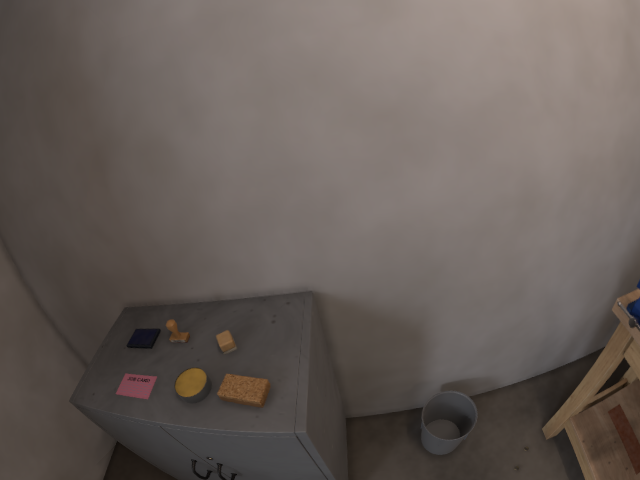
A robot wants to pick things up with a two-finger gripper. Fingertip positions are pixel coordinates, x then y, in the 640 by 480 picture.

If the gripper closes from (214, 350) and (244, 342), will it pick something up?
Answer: Yes

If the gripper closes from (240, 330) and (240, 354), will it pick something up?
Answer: No

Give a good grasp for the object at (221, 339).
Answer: [[218, 349], [237, 340]]

